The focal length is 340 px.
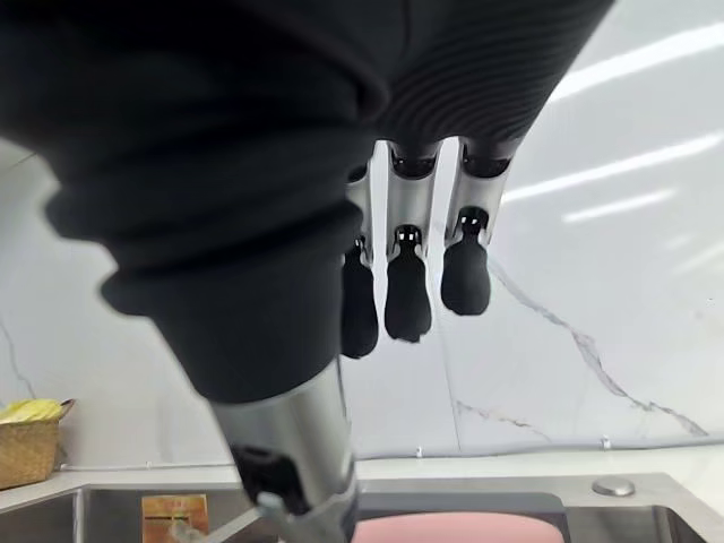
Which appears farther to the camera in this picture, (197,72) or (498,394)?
(498,394)

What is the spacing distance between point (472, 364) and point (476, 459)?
0.313 feet

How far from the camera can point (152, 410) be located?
0.56m

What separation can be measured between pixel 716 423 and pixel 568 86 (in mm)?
369

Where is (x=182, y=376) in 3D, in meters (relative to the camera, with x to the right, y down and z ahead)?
(-0.272, 0.146, 0.549)

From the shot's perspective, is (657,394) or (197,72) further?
(657,394)

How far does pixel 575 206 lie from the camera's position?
0.37 meters

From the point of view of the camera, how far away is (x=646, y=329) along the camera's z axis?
322 mm

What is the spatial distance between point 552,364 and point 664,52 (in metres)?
0.36

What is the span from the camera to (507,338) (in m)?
0.37

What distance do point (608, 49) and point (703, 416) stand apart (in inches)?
15.41

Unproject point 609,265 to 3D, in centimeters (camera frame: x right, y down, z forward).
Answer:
(25.9, -2.0, 34.7)

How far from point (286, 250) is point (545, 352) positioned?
14.64 inches

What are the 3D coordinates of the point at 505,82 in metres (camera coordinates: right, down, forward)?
(0.027, -0.036, 0.060)

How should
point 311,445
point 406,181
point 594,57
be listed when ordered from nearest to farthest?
point 311,445 → point 406,181 → point 594,57

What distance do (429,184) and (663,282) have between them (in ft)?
1.10

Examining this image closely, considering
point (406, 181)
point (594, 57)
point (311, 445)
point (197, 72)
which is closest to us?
point (197, 72)

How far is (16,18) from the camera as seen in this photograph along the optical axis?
3.7 cm

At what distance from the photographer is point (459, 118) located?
0.232 ft

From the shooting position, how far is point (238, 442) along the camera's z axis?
0.205ft

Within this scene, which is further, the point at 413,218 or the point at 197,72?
the point at 413,218

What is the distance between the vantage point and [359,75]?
0.162 ft

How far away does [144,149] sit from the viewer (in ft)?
0.14
